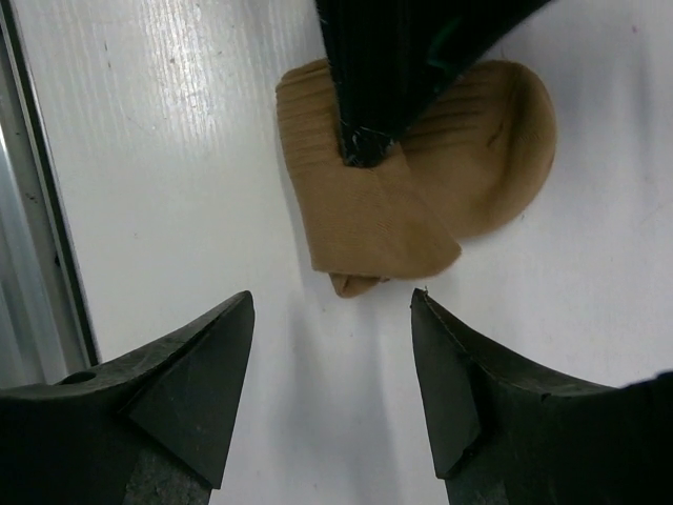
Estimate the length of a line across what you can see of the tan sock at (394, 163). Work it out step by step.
Real size ≈ 12.3 cm
Edges: (295, 188), (554, 123)
Size in the image = √((554 - 295)² + (188 - 123)²) = 267 px
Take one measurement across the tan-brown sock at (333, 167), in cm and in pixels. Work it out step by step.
Real size ≈ 9.4 cm
Edges: (282, 80), (398, 278)
Size in the image = √((398 - 282)² + (278 - 80)²) = 229 px
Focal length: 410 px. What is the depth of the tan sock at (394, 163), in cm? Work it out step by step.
Depth = focal length · real size / size in the image = 410 · 12.3 / 267 = 18.9 cm
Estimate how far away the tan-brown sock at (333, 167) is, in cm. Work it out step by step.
Depth = focal length · real size / size in the image = 410 · 9.4 / 229 = 16.8 cm
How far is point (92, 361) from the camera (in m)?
0.200
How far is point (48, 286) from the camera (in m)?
0.192
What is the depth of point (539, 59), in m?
0.199
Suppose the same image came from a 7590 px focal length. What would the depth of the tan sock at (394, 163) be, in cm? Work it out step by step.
Depth = focal length · real size / size in the image = 7590 · 12.3 / 267 = 349.7 cm
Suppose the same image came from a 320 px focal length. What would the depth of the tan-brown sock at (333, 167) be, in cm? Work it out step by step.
Depth = focal length · real size / size in the image = 320 · 9.4 / 229 = 13.1 cm
